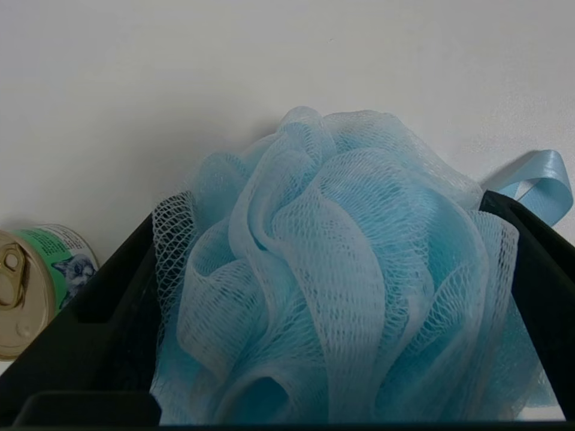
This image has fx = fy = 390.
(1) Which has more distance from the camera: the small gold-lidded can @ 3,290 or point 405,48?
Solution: the small gold-lidded can @ 3,290
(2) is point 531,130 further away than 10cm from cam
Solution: yes
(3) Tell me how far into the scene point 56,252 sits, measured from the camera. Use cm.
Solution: about 20.3cm
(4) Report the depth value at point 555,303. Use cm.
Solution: about 8.2cm
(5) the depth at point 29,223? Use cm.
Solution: about 23.9cm
